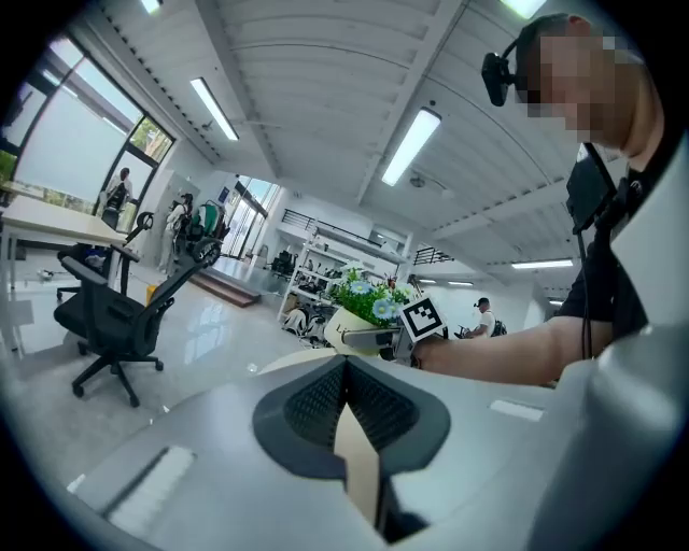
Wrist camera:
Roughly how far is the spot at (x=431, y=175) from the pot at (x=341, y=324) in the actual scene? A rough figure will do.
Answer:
The actual distance between the spot at (x=431, y=175) and the pot at (x=341, y=324) is close to 257 cm.
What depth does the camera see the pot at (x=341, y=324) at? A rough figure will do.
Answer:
Along the camera's viewing axis, the pot at (x=341, y=324) is 31 cm out.
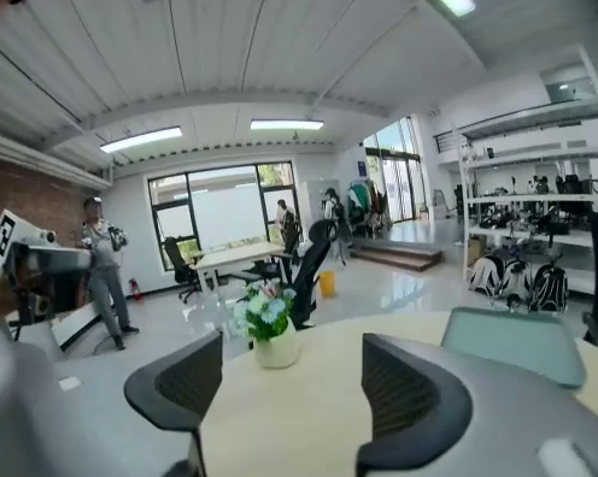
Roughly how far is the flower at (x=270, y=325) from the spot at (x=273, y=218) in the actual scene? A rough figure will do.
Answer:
The actual distance between the flower at (x=270, y=325) and the spot at (x=273, y=218) is close to 422 cm.
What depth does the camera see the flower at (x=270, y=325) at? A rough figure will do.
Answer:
Along the camera's viewing axis, the flower at (x=270, y=325) is 36 cm out.
